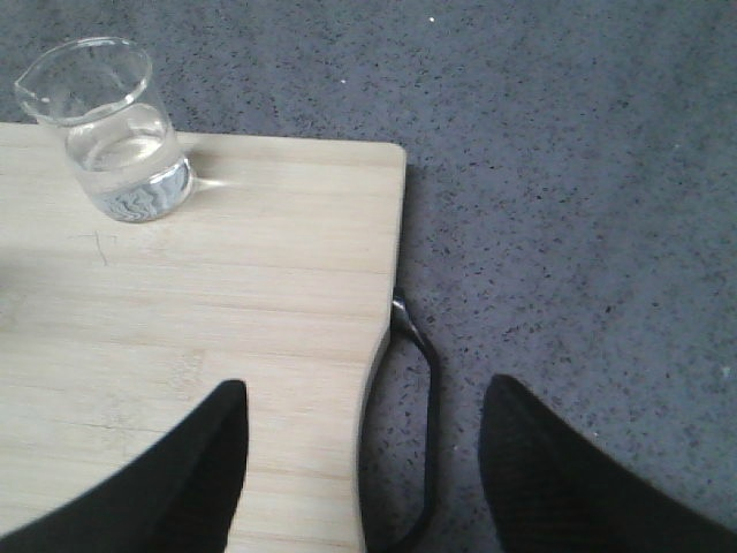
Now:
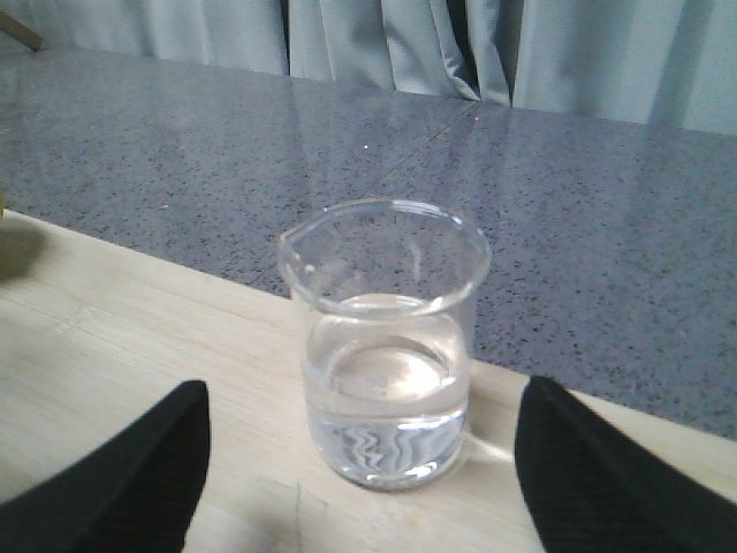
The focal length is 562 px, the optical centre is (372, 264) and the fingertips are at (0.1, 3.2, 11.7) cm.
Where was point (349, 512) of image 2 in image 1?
[129, 236]
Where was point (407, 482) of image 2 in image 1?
[160, 212]
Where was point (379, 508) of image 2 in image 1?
[147, 230]
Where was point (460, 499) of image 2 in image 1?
[193, 212]
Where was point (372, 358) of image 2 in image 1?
[118, 148]
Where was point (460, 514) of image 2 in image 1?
[194, 219]
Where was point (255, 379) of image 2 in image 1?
[46, 185]
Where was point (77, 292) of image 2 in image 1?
out of view
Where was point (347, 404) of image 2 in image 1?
[108, 180]
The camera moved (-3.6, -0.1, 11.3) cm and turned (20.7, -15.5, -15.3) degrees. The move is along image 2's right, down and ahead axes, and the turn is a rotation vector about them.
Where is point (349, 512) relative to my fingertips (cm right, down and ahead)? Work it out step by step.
In image 1: (129, 236)
Lens distortion: small
With the camera's turn undone = (129, 236) rotated by (-20.7, 15.5, 15.3) degrees = (278, 396)
Parallax in y = 396 - 512 = -116 px
Pixels from centre = 396 - 264 = 132 px
Depth = (focal length * move down - pixels from centre * move ahead) / parallax = (562 * (-0.1) - 132 * 11.3) / (-116) = (-56.2 - 1491.6) / (-116) = -1547.8 / (-116) = 13.3 cm
Right of the camera = (x - centre x) * depth / focal length = (349 - 372) * 13.3 / 562 = -0.5 cm
Down from the camera = (y - centre y) * depth / focal length = (512 - 264) * 13.3 / 562 = 5.9 cm
From the fingertips = (right, down, depth) - fingertips = (-0.5, 5.9, 13.3) - (0.1, 3.2, 11.7) = (-0.6, 2.7, 1.6) cm
Would the fingertips close on that exact spot? no
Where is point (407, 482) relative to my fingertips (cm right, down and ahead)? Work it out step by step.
In image 1: (160, 212)
Lens distortion: small
With the camera's turn undone = (160, 212) rotated by (-20.7, 15.5, 15.3) degrees = (312, 382)
Parallax in y = 382 - 482 = -100 px
Pixels from centre = 382 - 264 = 118 px
Depth = (focal length * move down - pixels from centre * move ahead) / parallax = (562 * (-0.1) - 118 * 11.3) / (-100) = (-56.2 - 1333.4) / (-100) = -1389.6 / (-100) = 13.9 cm
Right of the camera = (x - centre x) * depth / focal length = (407 - 372) * 13.9 / 562 = 0.9 cm
Down from the camera = (y - centre y) * depth / focal length = (482 - 264) * 13.9 / 562 = 5.4 cm
From the fingertips = (right, down, depth) - fingertips = (0.9, 5.4, 13.9) - (0.1, 3.2, 11.7) = (0.8, 2.2, 2.2) cm
Would the fingertips close on that exact spot? no
